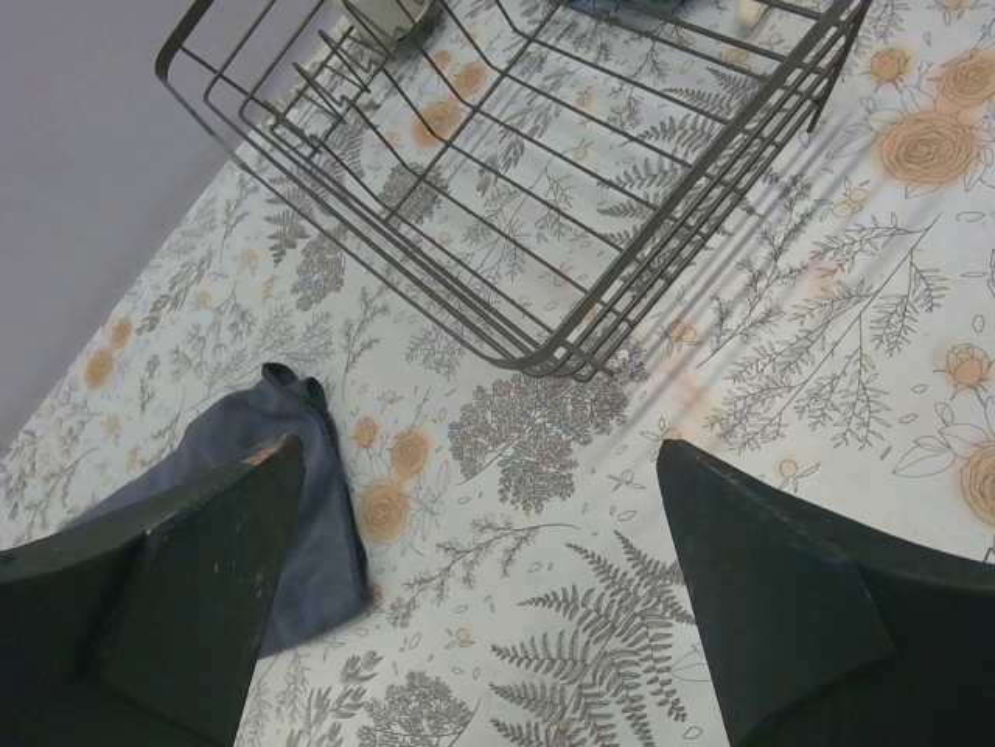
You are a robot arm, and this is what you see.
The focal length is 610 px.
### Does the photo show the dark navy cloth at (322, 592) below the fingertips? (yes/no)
yes

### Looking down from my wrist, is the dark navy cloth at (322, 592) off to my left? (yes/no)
yes

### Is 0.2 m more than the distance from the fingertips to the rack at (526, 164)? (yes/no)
no

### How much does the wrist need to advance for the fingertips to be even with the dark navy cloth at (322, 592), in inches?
2.3 in

